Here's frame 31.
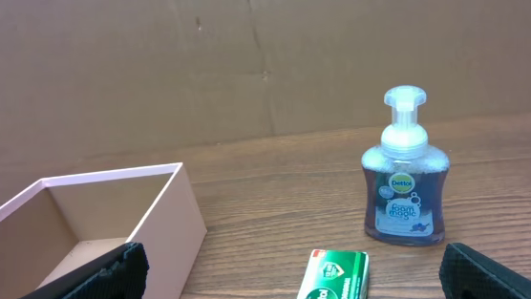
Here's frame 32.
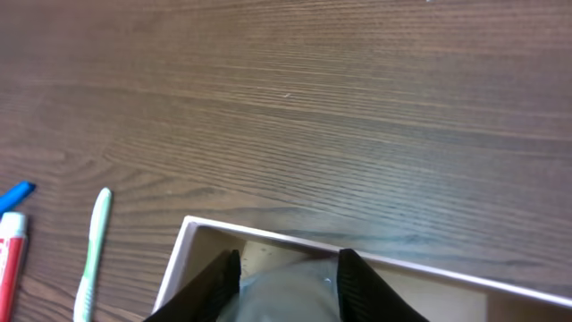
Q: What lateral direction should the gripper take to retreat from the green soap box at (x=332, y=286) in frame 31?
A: Left
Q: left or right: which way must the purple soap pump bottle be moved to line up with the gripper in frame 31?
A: Left
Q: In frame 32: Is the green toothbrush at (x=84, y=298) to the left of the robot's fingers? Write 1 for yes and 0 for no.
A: 1
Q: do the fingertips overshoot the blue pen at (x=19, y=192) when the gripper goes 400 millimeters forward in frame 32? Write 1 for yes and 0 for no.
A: 1
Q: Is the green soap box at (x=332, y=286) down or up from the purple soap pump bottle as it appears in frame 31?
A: Down
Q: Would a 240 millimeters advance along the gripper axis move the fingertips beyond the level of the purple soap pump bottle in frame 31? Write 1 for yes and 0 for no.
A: 1
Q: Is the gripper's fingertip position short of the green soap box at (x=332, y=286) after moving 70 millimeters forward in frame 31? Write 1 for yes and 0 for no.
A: 1
